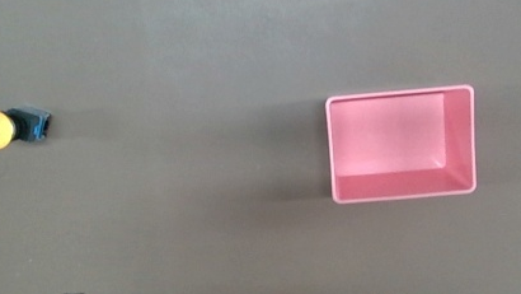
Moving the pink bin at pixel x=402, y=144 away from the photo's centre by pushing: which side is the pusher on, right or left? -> left
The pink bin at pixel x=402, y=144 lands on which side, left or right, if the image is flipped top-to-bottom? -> right
